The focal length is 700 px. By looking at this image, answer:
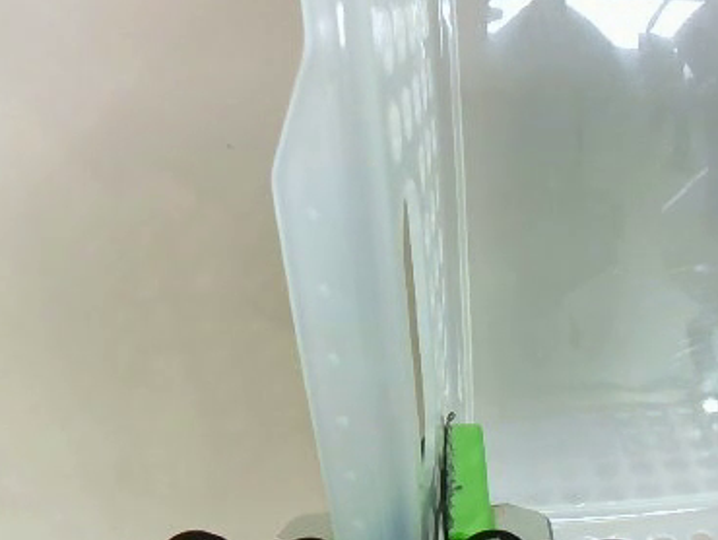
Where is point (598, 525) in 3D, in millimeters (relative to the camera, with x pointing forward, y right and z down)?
(204, 75, 81)

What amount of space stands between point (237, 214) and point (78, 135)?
5.1 cm

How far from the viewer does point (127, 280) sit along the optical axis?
19.9cm

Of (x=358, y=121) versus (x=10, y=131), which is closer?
(x=358, y=121)

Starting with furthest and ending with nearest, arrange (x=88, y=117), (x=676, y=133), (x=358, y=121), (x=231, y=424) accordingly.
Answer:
1. (x=231, y=424)
2. (x=88, y=117)
3. (x=676, y=133)
4. (x=358, y=121)

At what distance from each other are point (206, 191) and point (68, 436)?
0.372 ft

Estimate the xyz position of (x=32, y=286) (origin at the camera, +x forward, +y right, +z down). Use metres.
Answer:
(0.207, -0.104, 0.005)

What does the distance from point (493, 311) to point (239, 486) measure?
107 mm

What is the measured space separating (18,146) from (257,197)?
0.246 ft

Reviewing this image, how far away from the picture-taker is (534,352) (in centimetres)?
18.4

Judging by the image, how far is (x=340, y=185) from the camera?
0.08 metres

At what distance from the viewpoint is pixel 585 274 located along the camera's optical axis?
6.78 inches

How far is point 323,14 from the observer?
0.08 m

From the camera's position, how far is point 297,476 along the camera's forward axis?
0.724ft

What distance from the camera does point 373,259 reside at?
0.09 metres

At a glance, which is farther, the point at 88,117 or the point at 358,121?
the point at 88,117

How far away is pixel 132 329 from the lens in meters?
0.21

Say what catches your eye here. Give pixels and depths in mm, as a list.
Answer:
- wall (377, 298): 88 mm
